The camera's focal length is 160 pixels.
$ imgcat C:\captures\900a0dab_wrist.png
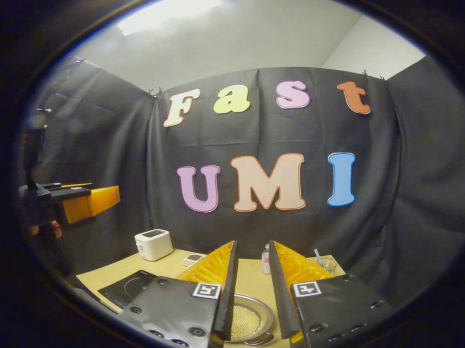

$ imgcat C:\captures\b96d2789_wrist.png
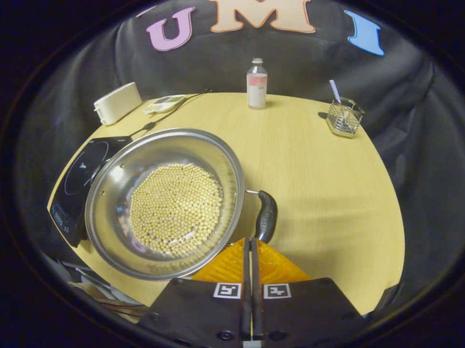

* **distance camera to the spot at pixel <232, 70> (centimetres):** 48
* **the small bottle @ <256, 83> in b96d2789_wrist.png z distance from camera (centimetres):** 38
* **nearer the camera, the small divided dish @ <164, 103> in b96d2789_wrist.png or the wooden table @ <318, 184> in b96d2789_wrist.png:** wooden table
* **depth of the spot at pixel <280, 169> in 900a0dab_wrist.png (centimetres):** 73
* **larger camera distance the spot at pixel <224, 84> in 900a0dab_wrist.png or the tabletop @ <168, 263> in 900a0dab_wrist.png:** spot at pixel <224, 84> in 900a0dab_wrist.png
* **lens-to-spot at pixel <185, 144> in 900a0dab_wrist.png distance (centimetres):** 92
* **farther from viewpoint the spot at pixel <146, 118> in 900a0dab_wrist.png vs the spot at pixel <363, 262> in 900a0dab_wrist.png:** spot at pixel <146, 118> in 900a0dab_wrist.png
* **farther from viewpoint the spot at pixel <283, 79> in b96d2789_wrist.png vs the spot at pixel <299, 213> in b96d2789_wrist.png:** spot at pixel <283, 79> in b96d2789_wrist.png
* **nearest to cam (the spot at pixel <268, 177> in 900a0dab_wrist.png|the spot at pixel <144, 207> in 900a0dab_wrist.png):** spot at pixel <268, 177> in 900a0dab_wrist.png
